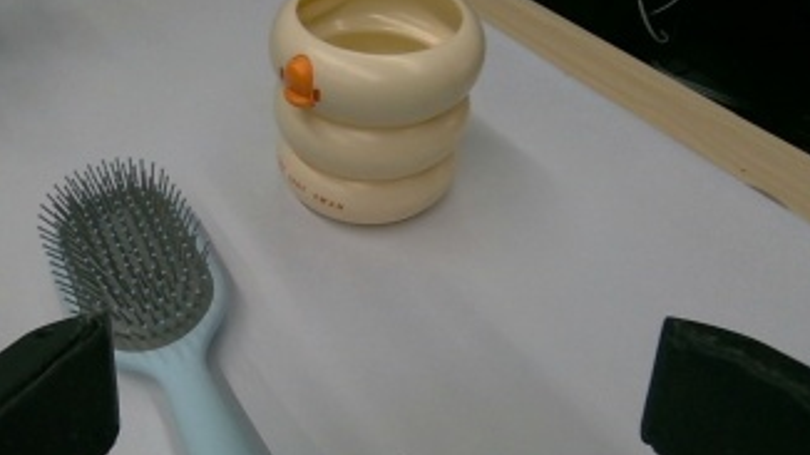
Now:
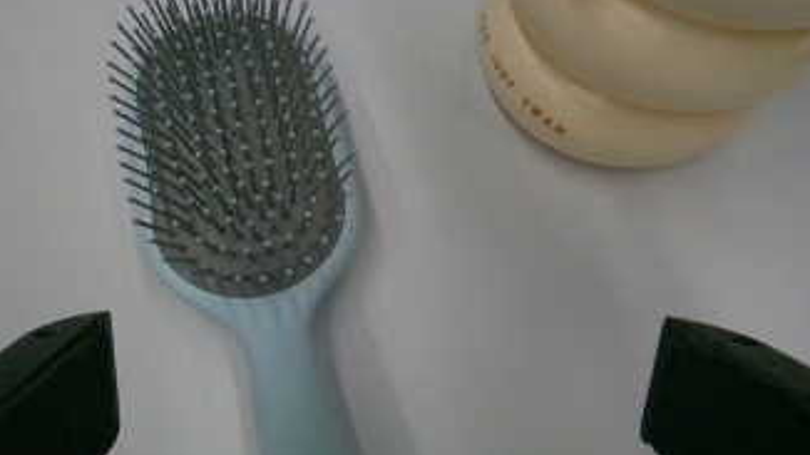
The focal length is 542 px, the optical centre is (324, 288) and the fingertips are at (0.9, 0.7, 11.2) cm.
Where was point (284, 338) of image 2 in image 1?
[189, 371]
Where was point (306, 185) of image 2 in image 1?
[179, 262]
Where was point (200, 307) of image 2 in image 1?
[124, 364]
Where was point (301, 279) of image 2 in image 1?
[192, 328]
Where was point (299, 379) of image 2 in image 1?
[204, 393]
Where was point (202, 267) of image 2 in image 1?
[121, 335]
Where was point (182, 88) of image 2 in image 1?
[90, 228]
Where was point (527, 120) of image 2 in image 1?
[322, 207]
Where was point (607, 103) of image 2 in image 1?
[365, 184]
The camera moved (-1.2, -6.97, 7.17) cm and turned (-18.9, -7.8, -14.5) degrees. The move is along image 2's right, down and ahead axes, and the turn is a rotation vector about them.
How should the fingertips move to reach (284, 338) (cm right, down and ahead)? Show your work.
Match in image 1: (189, 371)
Lens distortion: small
Corrected for the turn = (189, 371) rotated by (18.9, 7.8, 14.5) degrees = (270, 165)
Disparity in y = 165 - 338 = -173 px
Pixels from centre = 165 - 288 = -123 px
Depth = (focal length · move down - pixels from centre · move ahead) / disparity = (542 · (-6.97) - (-123) · 7.17) / (-173) = (-3777.74 - (-881.91)) / (-173) = -2895.83 / (-173) = 16.7 cm
Right of the camera = (x - centre x) · depth / focal length = (284 - 324) · 16.7 / 542 = -1.2 cm
Down from the camera = (y - centre y) · depth / focal length = (338 - 288) · 16.7 / 542 = 1.5 cm
Offset = (right, down, depth) - fingertips = (-1.2, 1.5, 16.7) - (0.9, 0.7, 11.2) = (-2.1, 0.8, 5.5) cm
Between the fingers? no
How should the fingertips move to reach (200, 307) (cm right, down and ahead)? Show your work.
Match in image 1: (124, 364)
Lens distortion: small
Corrected for the turn = (124, 364) rotated by (18.9, 7.8, 14.5) degrees = (211, 143)
Disparity in y = 143 - 307 = -164 px
Pixels from centre = 143 - 288 = -145 px
Depth = (focal length · move down - pixels from centre · move ahead) / disparity = (542 · (-6.97) - (-145) · 7.17) / (-164) = (-3777.74 - (-1039.65)) / (-164) = -2738.09 / (-164) = 16.7 cm
Right of the camera = (x - centre x) · depth / focal length = (200 - 324) · 16.7 / 542 = -3.8 cm
Down from the camera = (y - centre y) · depth / focal length = (307 - 288) · 16.7 / 542 = 0.6 cm
Offset = (right, down, depth) - fingertips = (-3.8, 0.6, 16.7) - (0.9, 0.7, 11.2) = (-4.7, -0.1, 5.5) cm
Between the fingers? no
